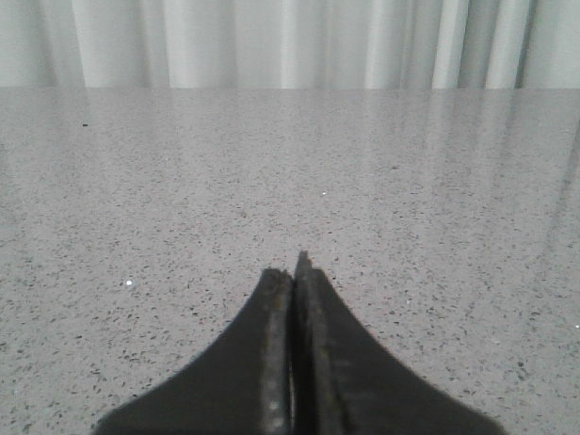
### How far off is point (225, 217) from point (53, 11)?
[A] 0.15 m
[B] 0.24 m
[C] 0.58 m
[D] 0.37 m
[C] 0.58 m

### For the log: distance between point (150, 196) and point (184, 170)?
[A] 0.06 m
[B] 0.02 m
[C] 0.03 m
[A] 0.06 m

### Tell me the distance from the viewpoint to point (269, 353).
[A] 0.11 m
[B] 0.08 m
[B] 0.08 m

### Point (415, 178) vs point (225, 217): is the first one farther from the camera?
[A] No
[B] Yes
[B] Yes

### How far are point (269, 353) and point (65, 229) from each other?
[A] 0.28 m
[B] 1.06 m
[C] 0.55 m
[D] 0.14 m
[A] 0.28 m

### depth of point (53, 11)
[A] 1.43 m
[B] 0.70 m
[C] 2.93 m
[B] 0.70 m

